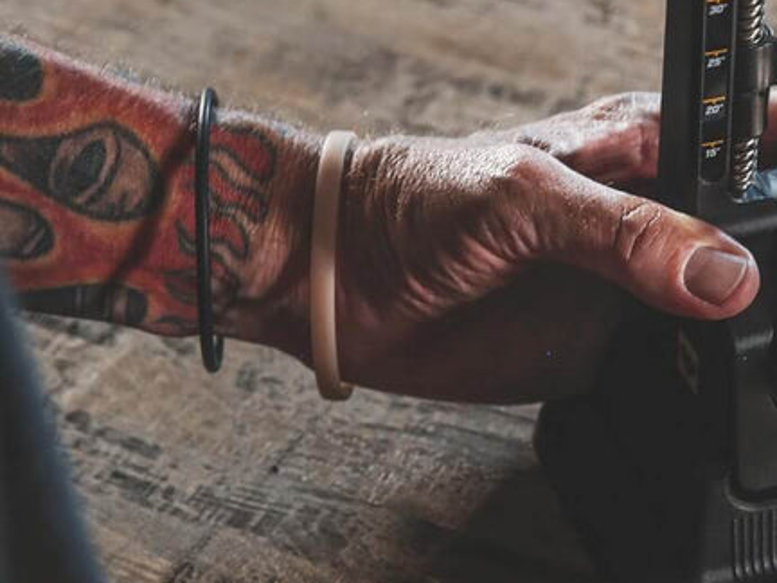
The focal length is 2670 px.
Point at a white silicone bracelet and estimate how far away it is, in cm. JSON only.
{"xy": [328, 265], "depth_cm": 68.7}
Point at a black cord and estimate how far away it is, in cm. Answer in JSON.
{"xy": [202, 231], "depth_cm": 68.1}
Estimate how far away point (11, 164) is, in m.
0.67
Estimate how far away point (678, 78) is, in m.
0.62
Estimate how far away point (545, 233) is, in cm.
65.7
